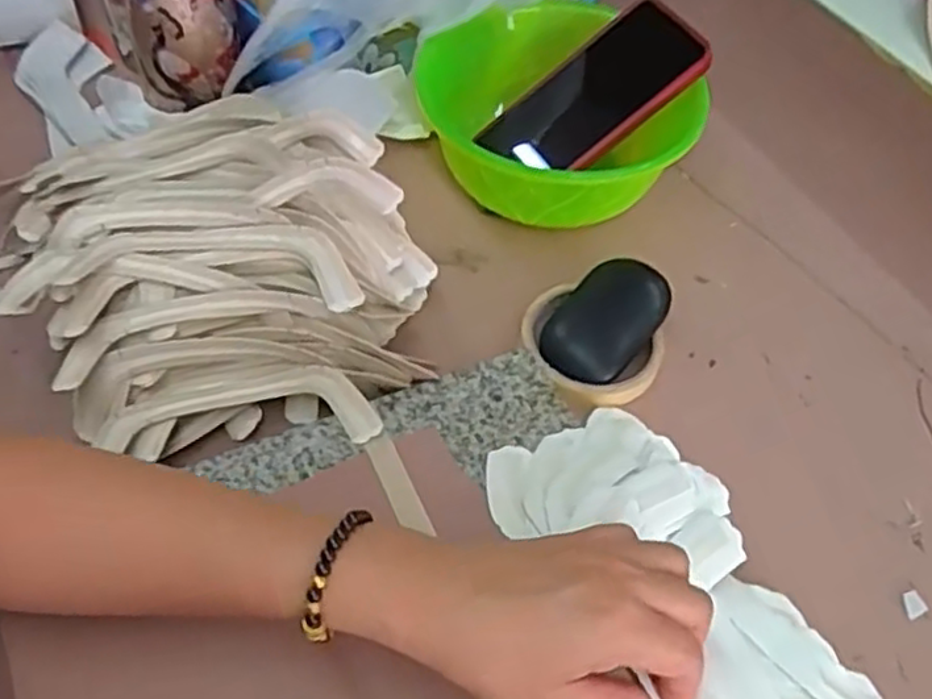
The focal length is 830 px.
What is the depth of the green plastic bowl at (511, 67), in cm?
58.0
